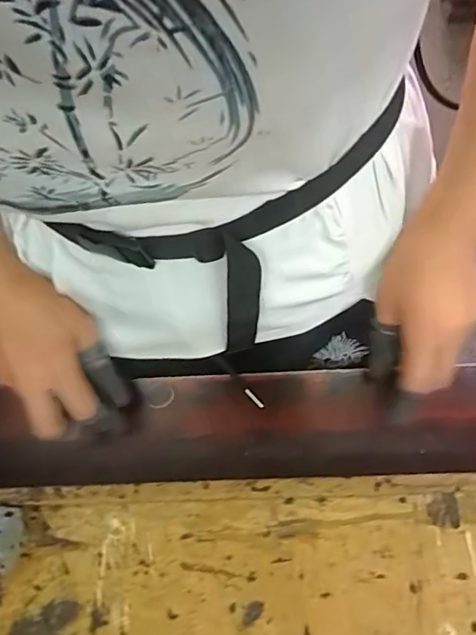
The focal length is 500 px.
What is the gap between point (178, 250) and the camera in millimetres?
354

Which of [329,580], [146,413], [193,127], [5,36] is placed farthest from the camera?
[146,413]

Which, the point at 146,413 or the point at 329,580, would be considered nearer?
the point at 329,580

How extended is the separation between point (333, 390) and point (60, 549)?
28.0 cm

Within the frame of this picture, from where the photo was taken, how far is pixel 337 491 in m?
0.393

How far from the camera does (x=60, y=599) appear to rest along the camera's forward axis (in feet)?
1.356

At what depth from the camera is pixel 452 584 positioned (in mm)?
379

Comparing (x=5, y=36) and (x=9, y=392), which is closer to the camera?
(x=5, y=36)

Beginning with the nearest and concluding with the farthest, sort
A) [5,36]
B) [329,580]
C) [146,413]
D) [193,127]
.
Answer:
[5,36]
[193,127]
[329,580]
[146,413]

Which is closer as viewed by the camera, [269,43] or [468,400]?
[269,43]

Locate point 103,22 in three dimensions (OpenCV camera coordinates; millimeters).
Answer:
(-39, -87, 170)

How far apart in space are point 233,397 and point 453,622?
26.4 centimetres

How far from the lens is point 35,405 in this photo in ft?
1.288

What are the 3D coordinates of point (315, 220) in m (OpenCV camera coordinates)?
(0.054, -0.064, 0.354)

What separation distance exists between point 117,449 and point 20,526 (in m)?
0.105

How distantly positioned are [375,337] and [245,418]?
0.136 m

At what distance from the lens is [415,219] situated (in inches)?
15.02

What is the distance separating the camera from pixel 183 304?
0.384m

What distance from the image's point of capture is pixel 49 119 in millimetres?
199

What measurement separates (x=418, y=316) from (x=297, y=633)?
0.898 ft

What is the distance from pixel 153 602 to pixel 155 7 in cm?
40.7

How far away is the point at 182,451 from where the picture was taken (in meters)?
0.458

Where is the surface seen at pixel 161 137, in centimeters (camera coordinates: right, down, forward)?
(-2.8, -6.7, 20.8)
